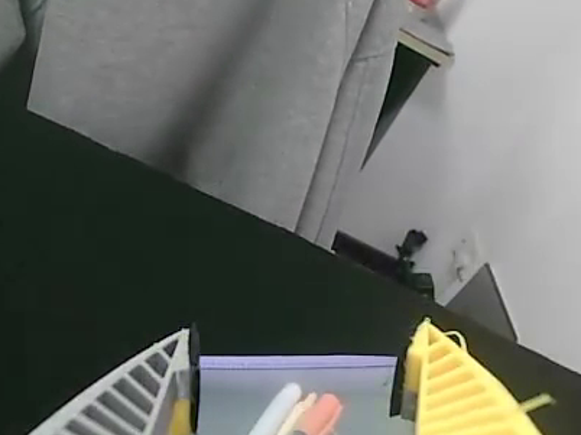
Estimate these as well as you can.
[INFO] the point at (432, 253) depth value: 70.2 in
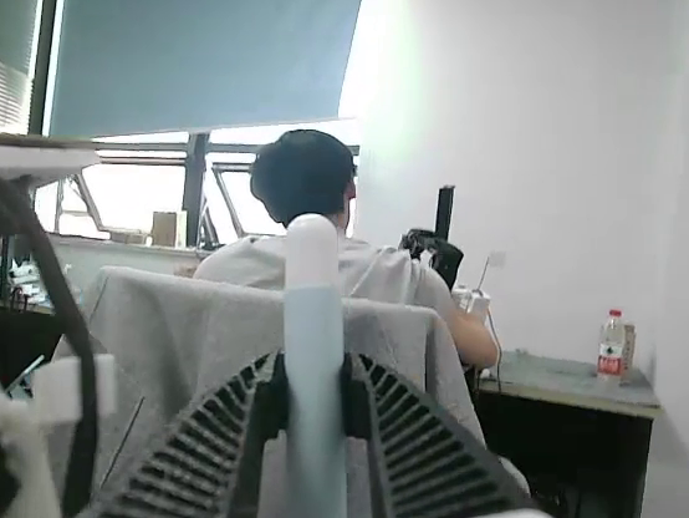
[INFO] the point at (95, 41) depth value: 97.2 in
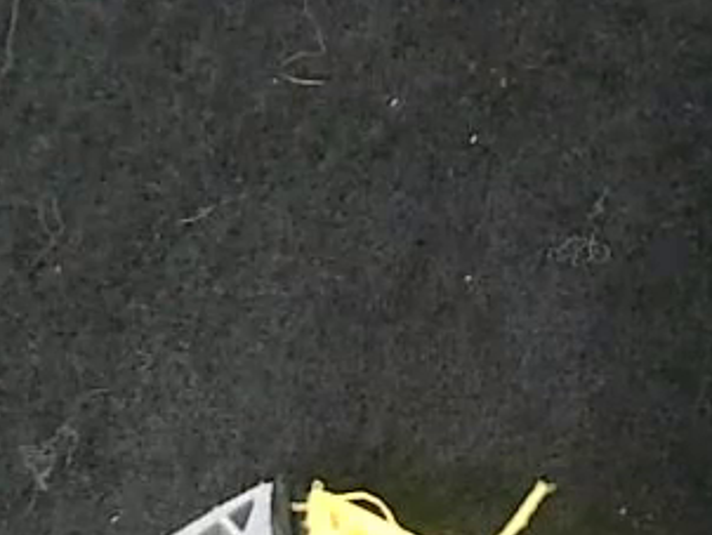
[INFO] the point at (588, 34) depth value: 5.7 in
